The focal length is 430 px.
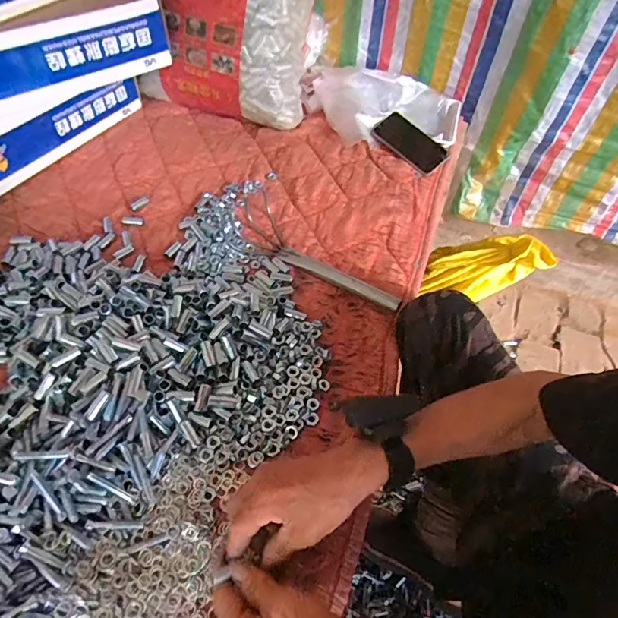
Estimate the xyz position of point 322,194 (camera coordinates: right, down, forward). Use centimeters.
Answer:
(2.5, -20.6, 77.3)

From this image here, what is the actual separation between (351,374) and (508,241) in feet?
2.026

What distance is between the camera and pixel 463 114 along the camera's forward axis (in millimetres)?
920

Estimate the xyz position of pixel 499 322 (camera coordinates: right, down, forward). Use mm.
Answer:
(535, 37, 1195)

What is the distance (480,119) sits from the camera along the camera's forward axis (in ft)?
3.009

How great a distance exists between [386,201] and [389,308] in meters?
0.241

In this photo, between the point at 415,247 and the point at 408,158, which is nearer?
the point at 415,247

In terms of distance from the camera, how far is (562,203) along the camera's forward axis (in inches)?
37.63

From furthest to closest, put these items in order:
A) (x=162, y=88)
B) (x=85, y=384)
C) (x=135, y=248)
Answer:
(x=162, y=88)
(x=135, y=248)
(x=85, y=384)

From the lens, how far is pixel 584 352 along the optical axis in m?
1.105

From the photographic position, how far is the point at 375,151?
83.5cm

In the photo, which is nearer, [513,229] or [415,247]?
[415,247]

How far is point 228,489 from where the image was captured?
48.3 centimetres

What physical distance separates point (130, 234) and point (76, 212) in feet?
0.352

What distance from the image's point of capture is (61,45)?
639 mm

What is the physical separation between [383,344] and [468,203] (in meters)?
0.630

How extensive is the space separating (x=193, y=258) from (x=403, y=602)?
2.212ft

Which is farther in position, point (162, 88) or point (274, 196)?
point (162, 88)

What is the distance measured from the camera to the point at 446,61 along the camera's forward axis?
85.9cm

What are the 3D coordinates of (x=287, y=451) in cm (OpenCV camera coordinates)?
(-2.5, 16.8, 51.3)

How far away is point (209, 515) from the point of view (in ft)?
1.513

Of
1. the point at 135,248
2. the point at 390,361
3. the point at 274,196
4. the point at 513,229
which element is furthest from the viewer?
the point at 513,229

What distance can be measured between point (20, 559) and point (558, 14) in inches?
40.88
